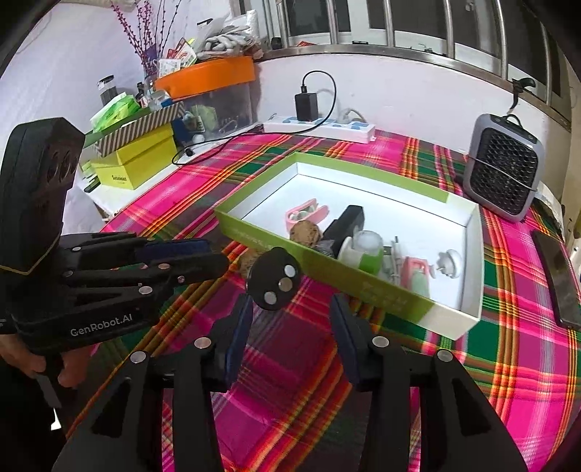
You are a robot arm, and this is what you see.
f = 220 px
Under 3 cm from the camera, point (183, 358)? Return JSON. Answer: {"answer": false}
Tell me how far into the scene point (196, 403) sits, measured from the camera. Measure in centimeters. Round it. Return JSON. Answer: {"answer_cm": 5}
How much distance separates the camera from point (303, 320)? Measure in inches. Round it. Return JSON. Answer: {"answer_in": 6}
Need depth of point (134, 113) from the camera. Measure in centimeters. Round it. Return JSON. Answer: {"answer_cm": 35}
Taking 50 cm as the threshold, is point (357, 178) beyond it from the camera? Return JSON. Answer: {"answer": false}
